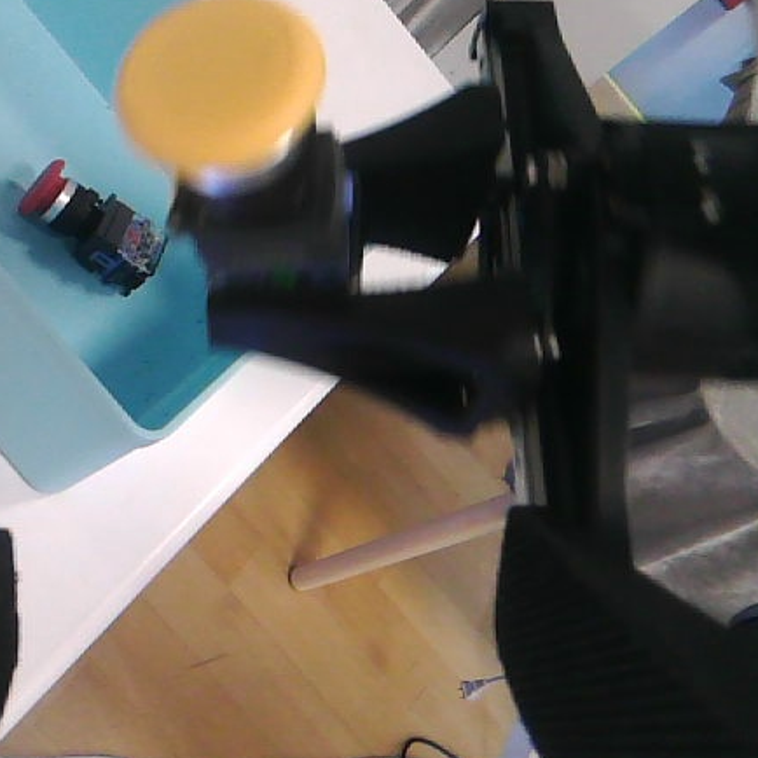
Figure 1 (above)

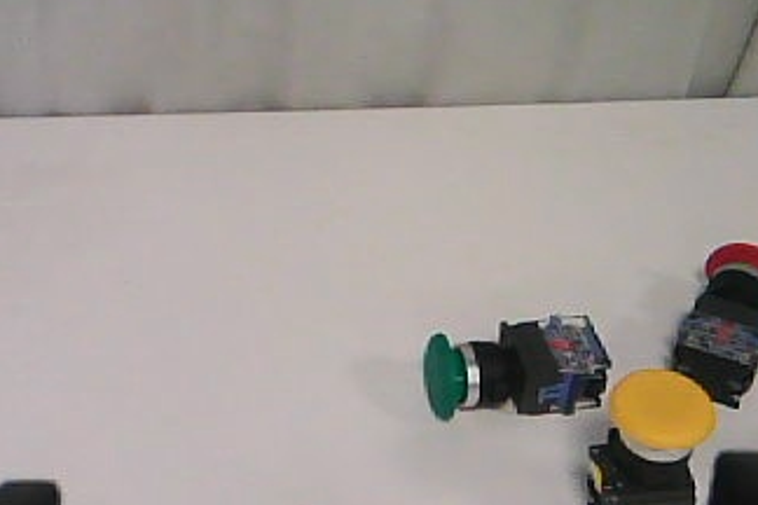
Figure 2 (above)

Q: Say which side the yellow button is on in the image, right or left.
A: right
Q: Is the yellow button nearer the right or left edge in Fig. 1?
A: left
